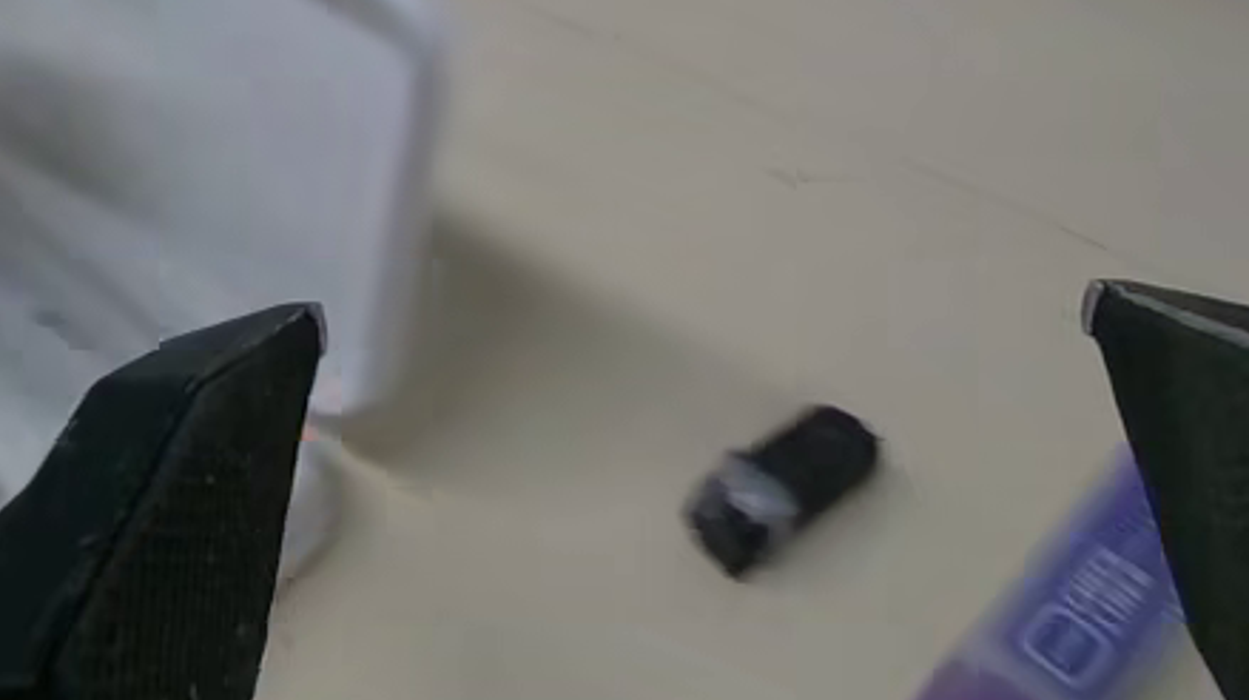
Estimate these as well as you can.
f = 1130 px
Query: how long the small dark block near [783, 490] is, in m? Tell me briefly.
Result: A ruler laid along the small dark block near [783, 490] would read about 0.042 m.
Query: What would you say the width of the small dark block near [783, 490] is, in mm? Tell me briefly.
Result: The true width of the small dark block near [783, 490] is 19 mm.
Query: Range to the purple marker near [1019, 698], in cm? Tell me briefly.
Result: The purple marker near [1019, 698] has a depth from the camera of 18.8 cm.
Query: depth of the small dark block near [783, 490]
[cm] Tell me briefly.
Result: The small dark block near [783, 490] has a depth from the camera of 21.8 cm.
